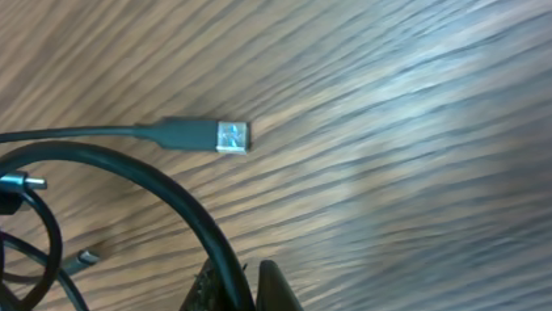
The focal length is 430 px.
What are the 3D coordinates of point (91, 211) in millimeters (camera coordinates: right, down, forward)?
(-103, 31, 235)

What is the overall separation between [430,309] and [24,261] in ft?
0.78

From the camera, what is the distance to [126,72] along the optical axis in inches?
8.48

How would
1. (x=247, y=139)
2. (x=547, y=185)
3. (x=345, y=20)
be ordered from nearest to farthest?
(x=547, y=185)
(x=345, y=20)
(x=247, y=139)

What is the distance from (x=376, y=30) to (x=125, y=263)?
0.17 m

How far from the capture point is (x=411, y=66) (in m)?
0.16

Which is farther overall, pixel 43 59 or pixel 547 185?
pixel 43 59

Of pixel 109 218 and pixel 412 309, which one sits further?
pixel 109 218

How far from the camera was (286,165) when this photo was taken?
18.5cm

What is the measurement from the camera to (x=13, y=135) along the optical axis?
25.3 cm

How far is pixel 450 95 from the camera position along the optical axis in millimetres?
157

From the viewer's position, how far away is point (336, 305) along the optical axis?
18.3 centimetres

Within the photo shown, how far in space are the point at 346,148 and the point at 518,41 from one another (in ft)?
0.23

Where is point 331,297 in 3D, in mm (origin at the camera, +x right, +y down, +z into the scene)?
(23, 59, 183)

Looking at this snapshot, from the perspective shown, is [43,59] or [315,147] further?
[43,59]

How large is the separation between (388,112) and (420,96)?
1.3 centimetres

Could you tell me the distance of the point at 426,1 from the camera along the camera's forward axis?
15.6cm

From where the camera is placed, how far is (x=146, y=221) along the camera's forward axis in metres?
0.22

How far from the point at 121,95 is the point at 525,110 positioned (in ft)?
0.59

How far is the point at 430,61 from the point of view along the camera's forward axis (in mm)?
158

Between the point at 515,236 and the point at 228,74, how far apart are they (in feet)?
0.42

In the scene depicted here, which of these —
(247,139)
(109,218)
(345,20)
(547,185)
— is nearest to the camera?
(547,185)

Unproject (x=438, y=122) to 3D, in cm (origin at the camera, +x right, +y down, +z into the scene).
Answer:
(6.0, -1.2, 15.9)
